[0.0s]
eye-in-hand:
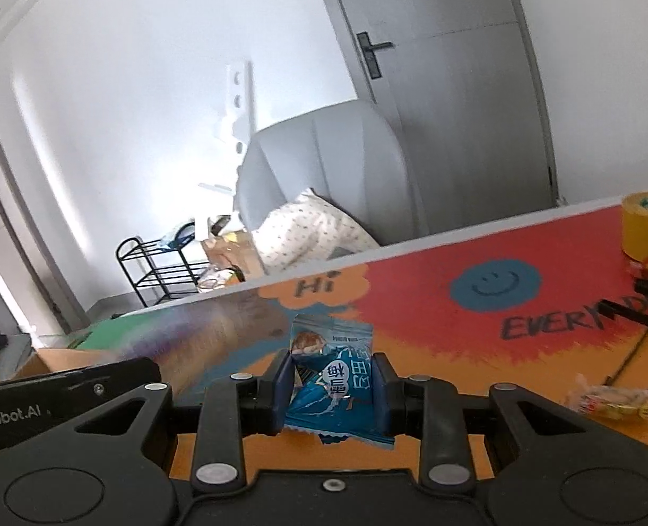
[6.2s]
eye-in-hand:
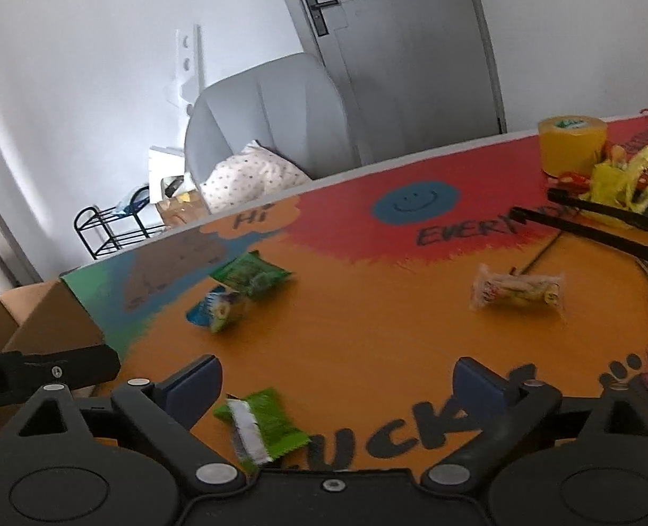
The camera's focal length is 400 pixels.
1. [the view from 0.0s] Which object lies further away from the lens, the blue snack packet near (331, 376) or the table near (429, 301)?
The table
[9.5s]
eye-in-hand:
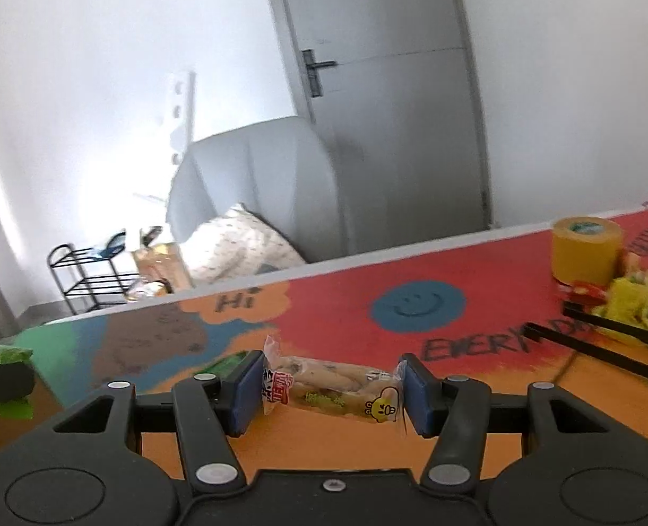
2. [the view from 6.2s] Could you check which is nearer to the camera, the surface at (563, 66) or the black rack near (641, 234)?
The black rack near (641, 234)
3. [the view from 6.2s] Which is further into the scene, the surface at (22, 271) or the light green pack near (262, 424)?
The surface at (22, 271)
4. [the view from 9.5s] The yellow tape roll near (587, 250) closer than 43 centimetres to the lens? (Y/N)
Y
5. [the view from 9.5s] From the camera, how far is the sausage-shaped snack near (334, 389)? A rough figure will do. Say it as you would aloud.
Twelve centimetres
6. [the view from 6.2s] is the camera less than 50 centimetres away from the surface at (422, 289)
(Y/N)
Y
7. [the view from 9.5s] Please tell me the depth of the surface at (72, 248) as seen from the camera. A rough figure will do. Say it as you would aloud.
Two hundred fourteen centimetres
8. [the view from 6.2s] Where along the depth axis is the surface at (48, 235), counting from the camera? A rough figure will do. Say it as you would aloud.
Two hundred forty-two centimetres
